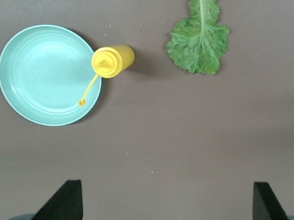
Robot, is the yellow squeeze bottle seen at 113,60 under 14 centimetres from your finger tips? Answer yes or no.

No

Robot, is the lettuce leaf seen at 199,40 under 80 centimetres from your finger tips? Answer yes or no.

Yes

